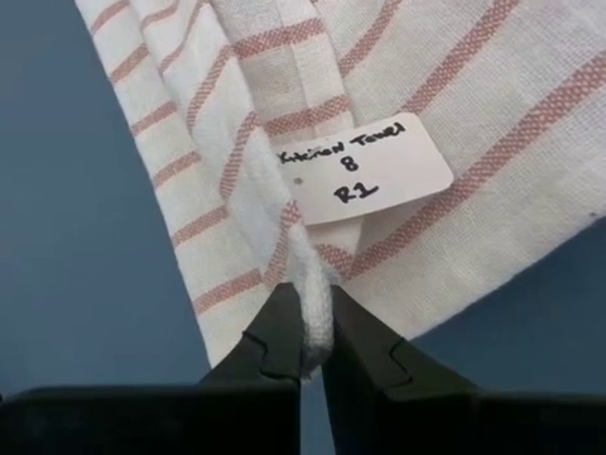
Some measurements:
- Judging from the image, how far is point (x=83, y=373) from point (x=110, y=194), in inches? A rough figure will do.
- 4 inches
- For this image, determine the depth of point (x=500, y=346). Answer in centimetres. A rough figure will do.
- 14 centimetres
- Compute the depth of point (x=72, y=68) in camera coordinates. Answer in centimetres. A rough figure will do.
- 23 centimetres
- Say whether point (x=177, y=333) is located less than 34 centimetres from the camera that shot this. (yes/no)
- yes
